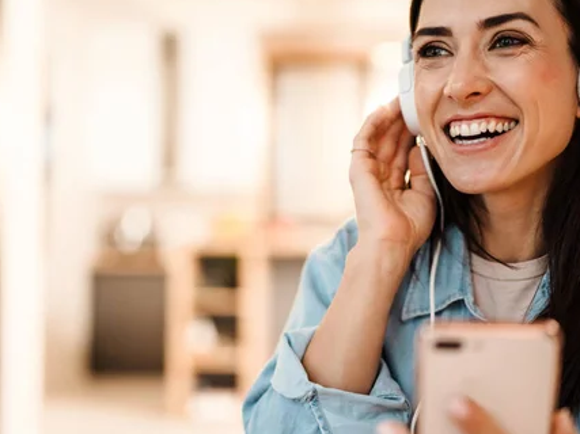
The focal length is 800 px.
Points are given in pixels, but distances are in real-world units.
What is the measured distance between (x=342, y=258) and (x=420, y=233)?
4.8 inches

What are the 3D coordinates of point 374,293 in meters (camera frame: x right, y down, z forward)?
(0.10, 0.09, 0.98)

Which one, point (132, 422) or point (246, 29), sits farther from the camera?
point (246, 29)

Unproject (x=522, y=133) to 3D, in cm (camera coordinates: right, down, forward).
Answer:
(29, -10, 99)

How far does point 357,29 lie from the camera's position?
658cm

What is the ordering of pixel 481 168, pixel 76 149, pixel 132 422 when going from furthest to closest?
pixel 76 149 → pixel 132 422 → pixel 481 168

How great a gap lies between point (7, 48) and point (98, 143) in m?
2.82

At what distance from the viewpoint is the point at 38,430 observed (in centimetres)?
363

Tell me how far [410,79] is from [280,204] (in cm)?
524

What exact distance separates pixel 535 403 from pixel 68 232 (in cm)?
540

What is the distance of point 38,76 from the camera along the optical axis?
145 inches

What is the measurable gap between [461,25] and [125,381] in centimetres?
502

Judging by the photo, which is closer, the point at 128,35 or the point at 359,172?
the point at 359,172

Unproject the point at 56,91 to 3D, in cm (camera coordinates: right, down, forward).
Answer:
(-163, -88, 563)

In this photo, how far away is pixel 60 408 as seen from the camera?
464 centimetres

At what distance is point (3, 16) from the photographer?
342 cm

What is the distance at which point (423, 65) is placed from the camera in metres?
1.07

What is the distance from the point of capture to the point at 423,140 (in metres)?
1.14

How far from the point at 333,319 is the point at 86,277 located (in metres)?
5.13

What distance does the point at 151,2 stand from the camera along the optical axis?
605 centimetres

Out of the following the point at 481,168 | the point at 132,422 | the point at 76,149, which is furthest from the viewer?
the point at 76,149

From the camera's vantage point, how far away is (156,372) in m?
5.92

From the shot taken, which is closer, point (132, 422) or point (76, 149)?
point (132, 422)
